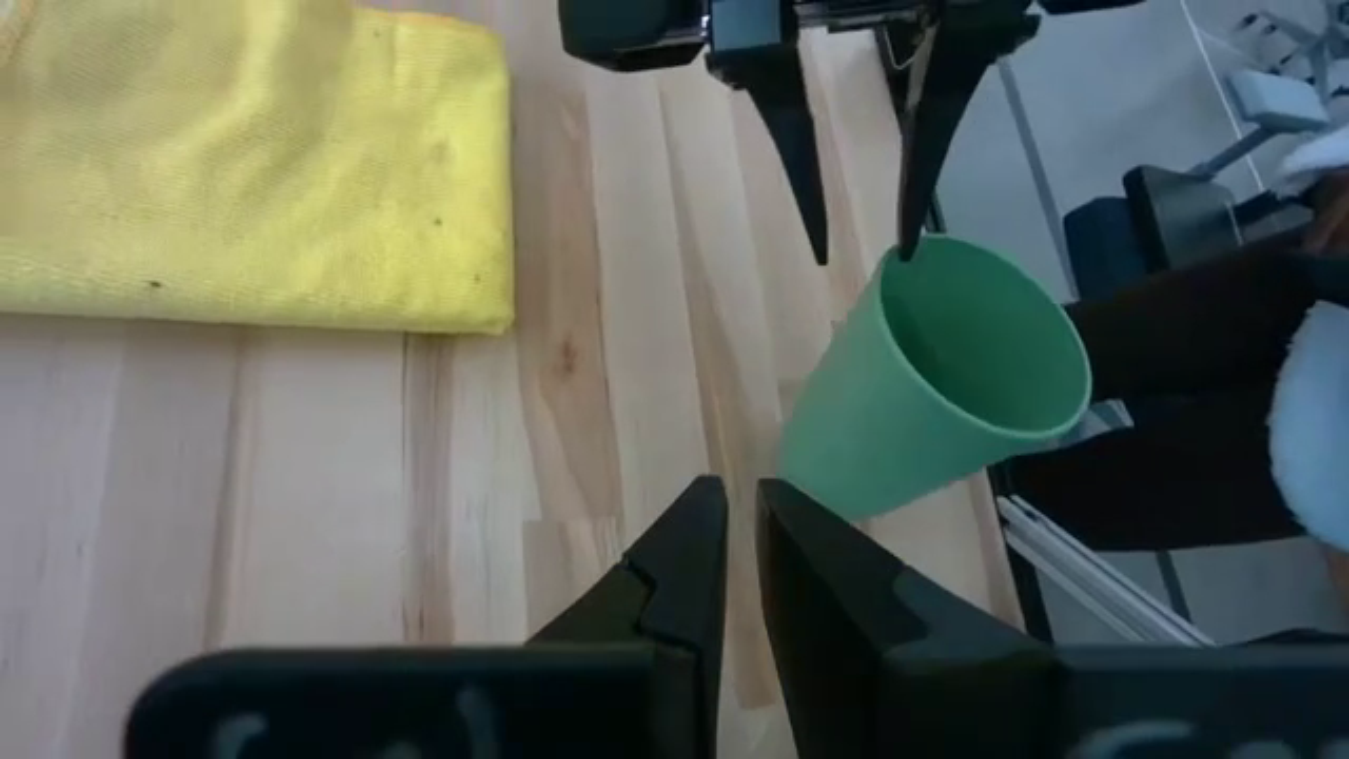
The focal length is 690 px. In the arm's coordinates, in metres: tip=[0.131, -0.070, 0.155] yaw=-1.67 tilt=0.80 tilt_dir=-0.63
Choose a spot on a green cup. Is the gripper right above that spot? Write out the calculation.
Green cup: pixel (1004, 372)
Spot straight below the gripper: (494, 569)
Gap right in the image ≈ 0.166 m
Gap up in the image ≈ 0.072 m
Image right, in the arm's axes = (cos(yaw), sin(yaw)) = (cos(-1.67), sin(-1.67)) = (-0.099, -0.995)
Image up, in the arm's axes = (-sin(yaw), cos(yaw)) = (0.995, -0.099)
Move = gap right × image right + gap up × image up = 0.166 × (-0.099, -0.995) + 0.072 × (0.995, -0.099) = (0.055, -0.172) m
Target = tip + move = (0.131, -0.070) + (0.055, -0.172) = (0.186, -0.242) m
Length of the move = √(0.055² + (-0.172)²) = 0.181 m
Lined up (within 0.02 m)? 0.181 ≥ 0.02, so no
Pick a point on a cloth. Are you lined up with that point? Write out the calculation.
Cloth: pixel (256, 144)
Spot straight below the gripper: (494, 569)
Gap right in the image ≈ -0.103 m
Gap up in the image ≈ 0.147 m
Image right, in the arm's axes = (cos(yaw), sin(yaw)) = (cos(-1.67), sin(-1.67)) = (-0.099, -0.995)
Image up, in the arm's axes = (-sin(yaw), cos(yaw)) = (0.995, -0.099)
Move = gap right × image right + gap up × image up = -0.103 × (-0.099, -0.995) + 0.147 × (0.995, -0.099) = (0.156, 0.088) m
Target = tip + move = (0.131, -0.070) + (0.156, 0.088) = (0.287, 0.018) m
Length of the move = √(0.156² + 0.088²) = 0.179 m
Lined up (within 0.02 m)? 0.179 ≥ 0.02, so no
